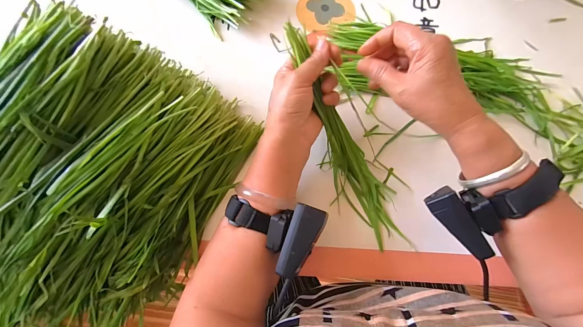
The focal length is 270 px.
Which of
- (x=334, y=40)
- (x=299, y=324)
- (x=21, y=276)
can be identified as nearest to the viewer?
(x=299, y=324)

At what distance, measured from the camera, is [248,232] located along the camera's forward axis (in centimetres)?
26.7

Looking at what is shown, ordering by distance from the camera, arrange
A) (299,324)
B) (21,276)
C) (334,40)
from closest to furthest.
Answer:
(299,324) < (21,276) < (334,40)

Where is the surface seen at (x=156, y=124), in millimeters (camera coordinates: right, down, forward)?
(-139, -40, 279)

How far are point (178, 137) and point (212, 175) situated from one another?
6.2cm

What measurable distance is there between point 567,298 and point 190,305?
32.5 cm

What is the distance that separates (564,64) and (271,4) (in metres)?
0.474

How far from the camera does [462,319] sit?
8.69 inches

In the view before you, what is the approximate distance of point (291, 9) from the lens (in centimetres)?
44.0

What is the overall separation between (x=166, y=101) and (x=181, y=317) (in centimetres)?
21.1

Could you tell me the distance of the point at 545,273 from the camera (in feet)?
0.770

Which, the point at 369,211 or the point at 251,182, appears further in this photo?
the point at 369,211

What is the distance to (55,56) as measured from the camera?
251 mm

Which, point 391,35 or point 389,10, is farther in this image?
point 389,10

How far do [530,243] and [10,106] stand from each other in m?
0.482

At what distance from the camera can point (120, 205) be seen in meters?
0.272

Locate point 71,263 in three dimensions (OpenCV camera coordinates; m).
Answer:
(-0.219, 0.100, 0.270)

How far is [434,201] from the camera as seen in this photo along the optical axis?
0.266 m

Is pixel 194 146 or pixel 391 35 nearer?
pixel 391 35

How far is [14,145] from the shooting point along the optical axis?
24.9 centimetres

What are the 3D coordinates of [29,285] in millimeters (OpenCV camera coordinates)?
(-249, 116, 257)

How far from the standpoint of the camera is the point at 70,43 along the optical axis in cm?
25.5

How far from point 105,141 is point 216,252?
153 millimetres
